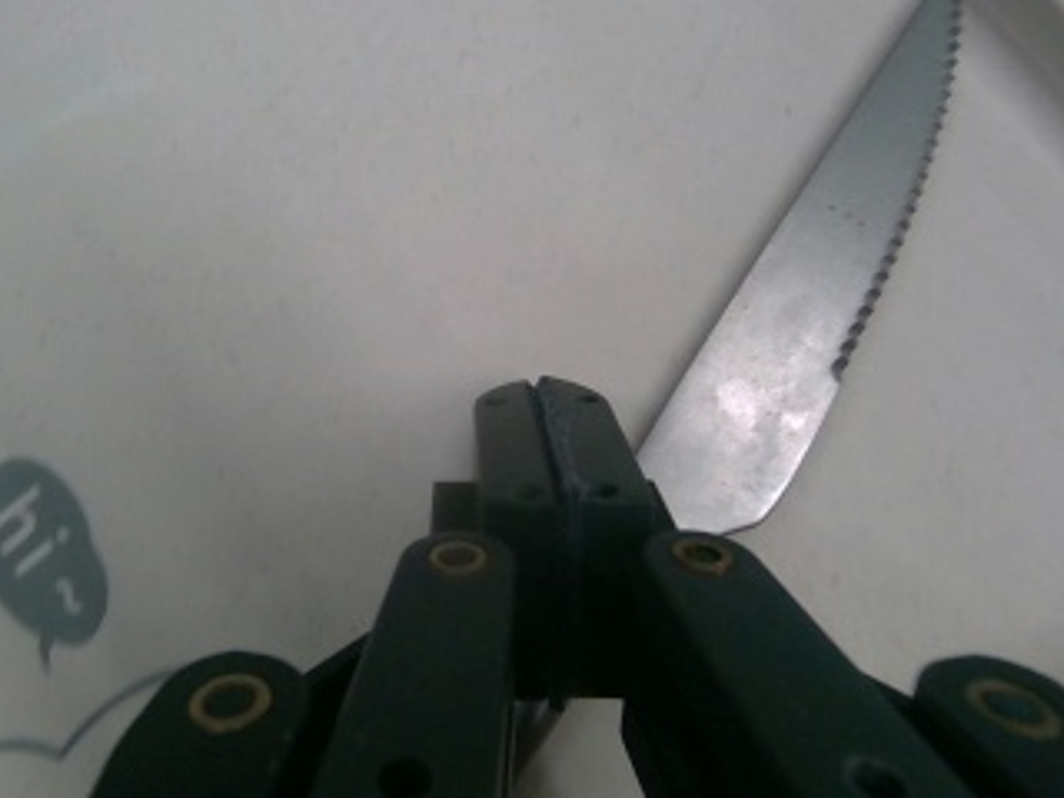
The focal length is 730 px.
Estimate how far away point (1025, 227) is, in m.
0.115
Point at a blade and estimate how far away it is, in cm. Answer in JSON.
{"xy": [796, 350], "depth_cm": 11.3}
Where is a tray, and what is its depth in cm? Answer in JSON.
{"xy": [181, 251], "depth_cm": 12.3}
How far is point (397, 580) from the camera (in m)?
0.069
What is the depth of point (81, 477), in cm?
11.6
